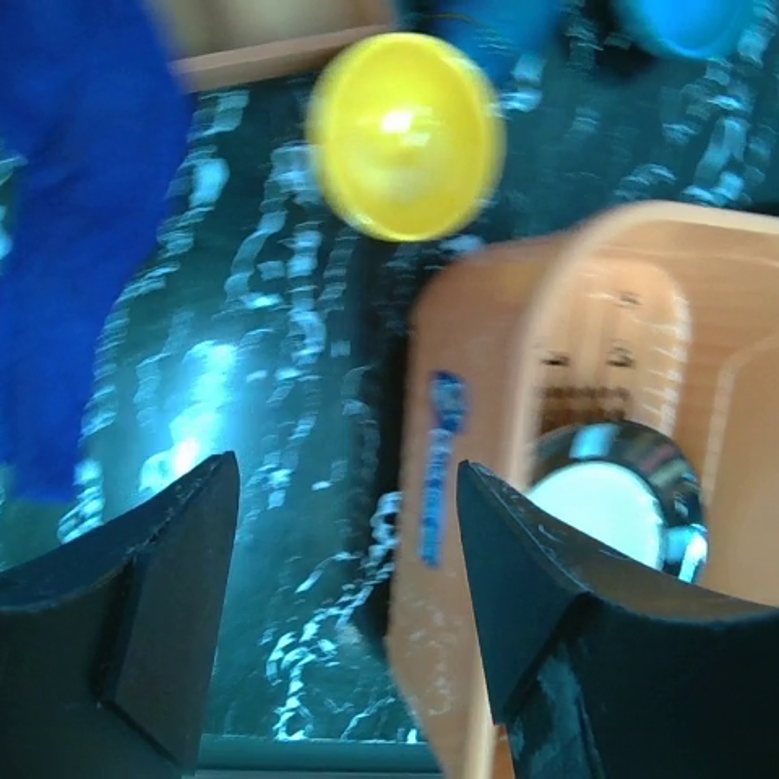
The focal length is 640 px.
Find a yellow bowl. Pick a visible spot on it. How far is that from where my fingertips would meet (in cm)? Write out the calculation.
Where the fingertips would meet: at (351, 477), depth ≈ 14.9 cm
Yellow bowl: at (403, 135), depth ≈ 38.4 cm
Forward = object depth − fingertip depth = 38.4 − 14.9 = 23.5 cm
Right of the fingertips ≈ 2.9 cm
Down from the fingertips ≈ -17.7 cm
Distance = √(forward² + right² + down²) = √(23.5² + 2.9² + (-17.7)²) = 29.6 cm
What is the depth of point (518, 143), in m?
0.448
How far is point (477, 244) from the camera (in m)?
0.450
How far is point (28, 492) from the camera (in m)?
0.355
